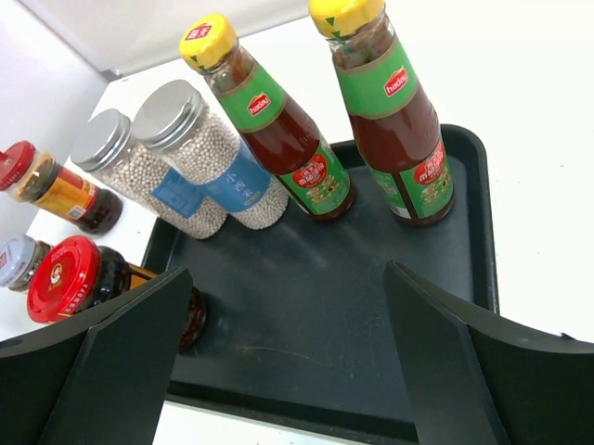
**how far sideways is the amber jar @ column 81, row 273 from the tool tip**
0.144 metres left

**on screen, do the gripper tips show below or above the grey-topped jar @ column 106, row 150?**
Below

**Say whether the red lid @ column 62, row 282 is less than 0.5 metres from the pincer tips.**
Yes

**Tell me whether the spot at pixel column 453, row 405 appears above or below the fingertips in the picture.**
Below

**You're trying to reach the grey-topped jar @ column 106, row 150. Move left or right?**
Left

